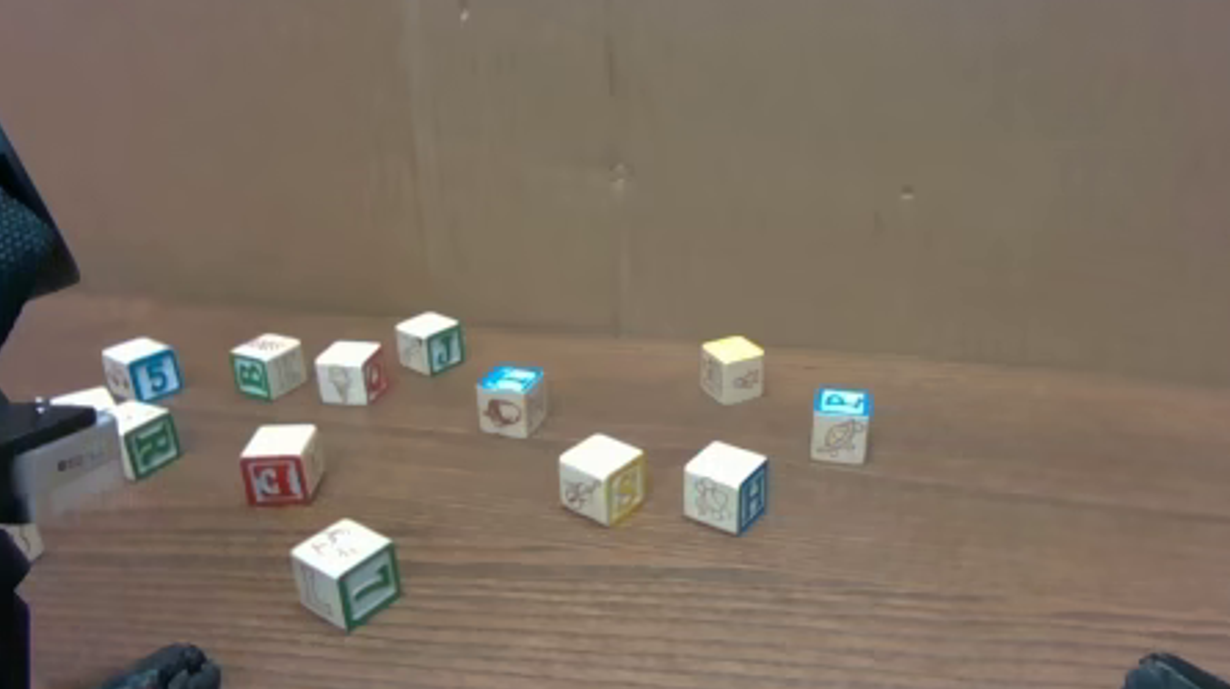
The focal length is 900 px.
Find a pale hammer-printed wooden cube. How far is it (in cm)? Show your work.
Location: (346, 560)
Opposite edges: (301, 601), (394, 546)
Span in the image = √((394 − 301)² + (601 − 546)²) = 108 px
Physical span ≈ 4.5 cm
Distance from the camera = focal length × physical span ÷ span in the image = 900 × 4.5 ÷ 108 = 37.5 cm
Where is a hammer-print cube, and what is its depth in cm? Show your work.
Location: (285, 453)
Opposite edges: (282, 425), (282, 505)
Span in the image = 505 − 425 = 80 px
Physical span ≈ 4.0 cm
Distance from the camera = focal length × physical span ÷ span in the image = 900 × 4.0 ÷ 80 = 45.0 cm
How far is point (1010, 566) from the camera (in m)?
0.413
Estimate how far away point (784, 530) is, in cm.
43.7
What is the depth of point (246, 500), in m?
0.457
